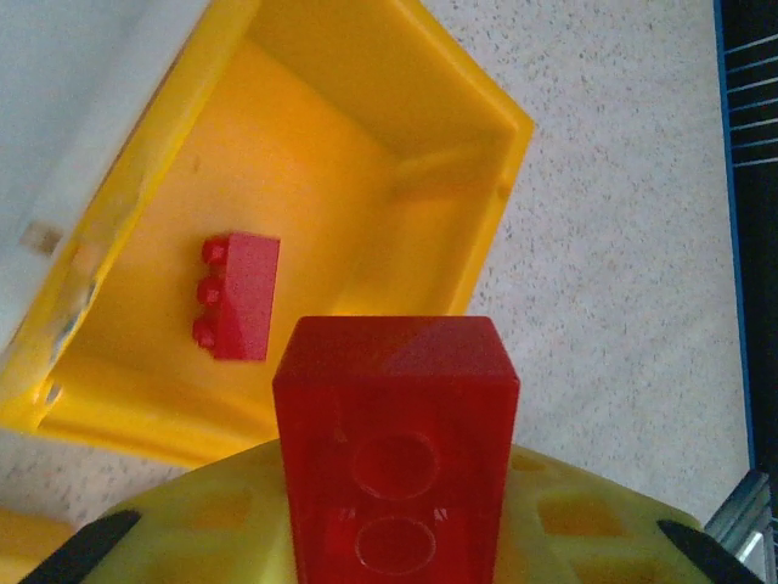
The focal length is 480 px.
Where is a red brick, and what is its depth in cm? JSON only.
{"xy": [395, 415], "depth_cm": 6.0}
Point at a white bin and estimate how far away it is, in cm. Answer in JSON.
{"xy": [73, 99], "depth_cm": 16.9}
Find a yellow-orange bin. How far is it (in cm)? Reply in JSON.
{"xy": [486, 146], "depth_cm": 19.7}
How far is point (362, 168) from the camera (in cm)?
23.6
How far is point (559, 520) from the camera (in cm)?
6.7
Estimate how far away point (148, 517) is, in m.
0.06
